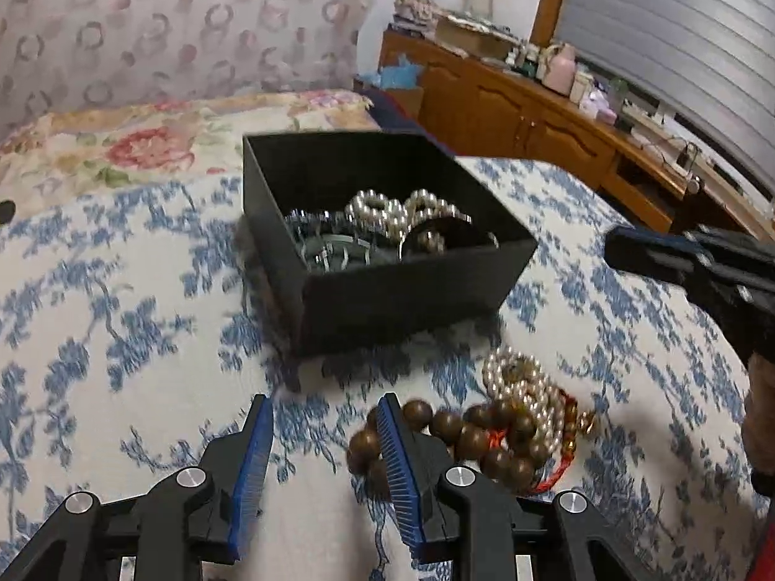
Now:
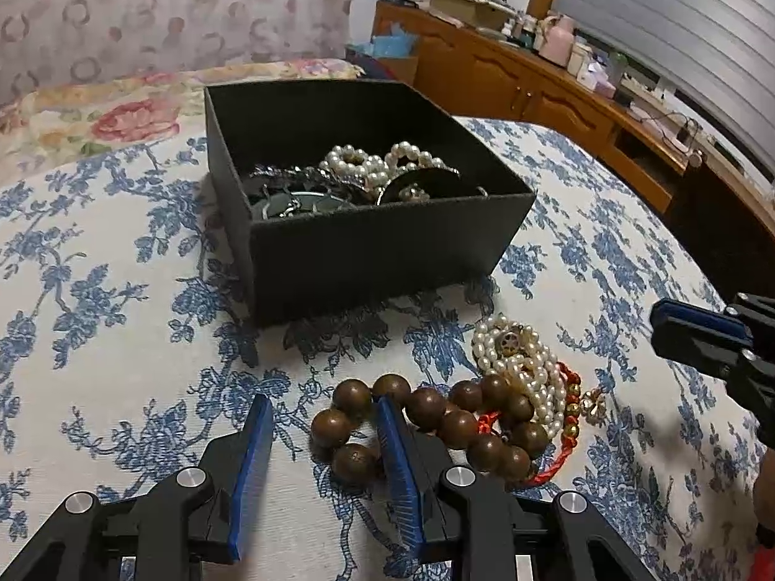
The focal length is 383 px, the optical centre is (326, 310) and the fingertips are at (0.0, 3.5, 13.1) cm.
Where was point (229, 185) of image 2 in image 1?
[275, 232]
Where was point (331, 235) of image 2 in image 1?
[368, 282]
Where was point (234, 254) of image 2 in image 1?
[275, 293]
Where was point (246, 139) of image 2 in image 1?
[282, 186]
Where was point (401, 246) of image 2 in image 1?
[424, 290]
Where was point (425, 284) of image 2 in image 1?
[441, 321]
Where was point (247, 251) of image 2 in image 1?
[299, 295]
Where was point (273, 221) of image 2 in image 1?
[317, 267]
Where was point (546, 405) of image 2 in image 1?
[546, 424]
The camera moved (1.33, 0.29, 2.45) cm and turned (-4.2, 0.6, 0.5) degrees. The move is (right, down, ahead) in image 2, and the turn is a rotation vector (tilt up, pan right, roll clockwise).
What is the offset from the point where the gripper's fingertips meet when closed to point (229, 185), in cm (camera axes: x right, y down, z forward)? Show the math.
Match in image 1: (275, 232)
Lens distortion: too large to triangulate
Depth by eye ≈ 13.9 cm
Right of the camera ≈ -3.7 cm
Down from the camera ≈ -4.8 cm
Offset = (right, down, depth) - fingertips = (-3.7, -4.8, 13.9) - (0.0, 3.5, 13.1) = (-3.7, -8.3, 0.8) cm
Between the fingers? no
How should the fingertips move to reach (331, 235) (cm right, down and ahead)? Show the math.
Match in image 1: (368, 282)
Lens distortion: small
Without the rotation = (368, 282) rotated by (4.2, -0.6, -0.5) degrees = (364, 253)
Shift in x = 364 - 331 = 33 px
Pixels from centre = 364 - 326 = 38 px
Depth = (focal length · move right - pixels from centre · move ahead) / shift = (383 · 1.33 - 38 · 2.45) / 33 = (509.39 - 93.1) / 33 = 416.29 / 33 = 12.6 cm
Right of the camera = (x - centre x) · depth / focal length = (331 - 326) · 12.6 / 383 = 0.2 cm
Down from the camera = (y - centre y) · depth / focal length = (235 - 310) · 12.6 / 383 = -2.5 cm
Offset = (right, down, depth) - fingertips = (0.2, -2.5, 12.6) - (0.0, 3.5, 13.1) = (0.2, -6.0, -0.5) cm
Between the fingers? no
